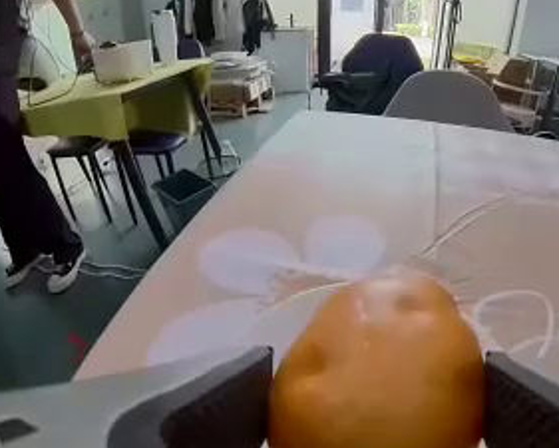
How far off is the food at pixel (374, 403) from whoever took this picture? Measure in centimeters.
6.3
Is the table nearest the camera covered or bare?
It is covered with a cloth.
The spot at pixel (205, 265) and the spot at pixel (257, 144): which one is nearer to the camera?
spot at pixel (205, 265)
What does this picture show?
A gripper holds a rounded orange-brown object over a table with a flower-patterned cloth, in a room with chairs, another table and a person standing at the left.
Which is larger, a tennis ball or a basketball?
A basketball
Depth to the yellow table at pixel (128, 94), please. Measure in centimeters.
95.3
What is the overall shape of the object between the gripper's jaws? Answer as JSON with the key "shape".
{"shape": "rounded"}
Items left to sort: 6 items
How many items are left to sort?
6 items
